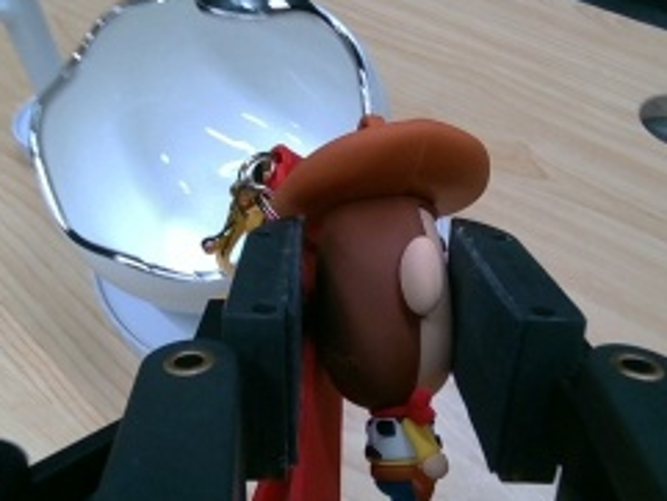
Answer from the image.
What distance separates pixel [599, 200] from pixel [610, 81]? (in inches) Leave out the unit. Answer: 4.1
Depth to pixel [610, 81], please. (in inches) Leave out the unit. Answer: 14.5
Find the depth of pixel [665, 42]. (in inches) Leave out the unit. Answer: 15.5
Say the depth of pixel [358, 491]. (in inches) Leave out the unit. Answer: 8.9
